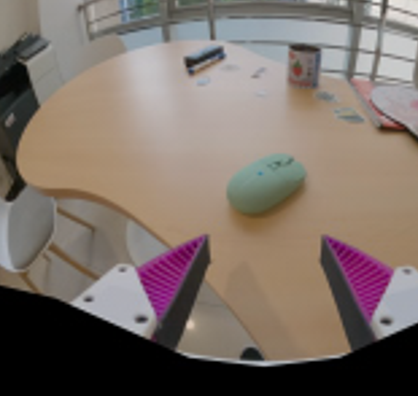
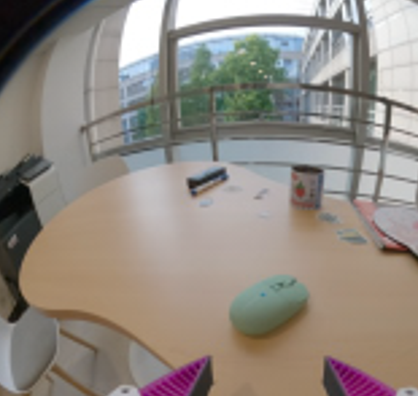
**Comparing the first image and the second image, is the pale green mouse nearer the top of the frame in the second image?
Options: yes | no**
no

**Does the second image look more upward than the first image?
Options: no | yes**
yes

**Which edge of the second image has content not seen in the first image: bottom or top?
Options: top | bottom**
top

